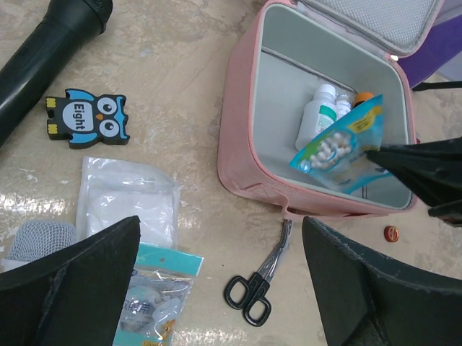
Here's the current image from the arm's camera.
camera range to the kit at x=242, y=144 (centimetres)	27.4
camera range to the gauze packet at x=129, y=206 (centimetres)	26.3
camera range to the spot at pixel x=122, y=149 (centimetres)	28.7
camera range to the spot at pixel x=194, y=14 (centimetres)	36.4
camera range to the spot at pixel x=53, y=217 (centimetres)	24.8
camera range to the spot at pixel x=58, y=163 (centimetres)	25.8
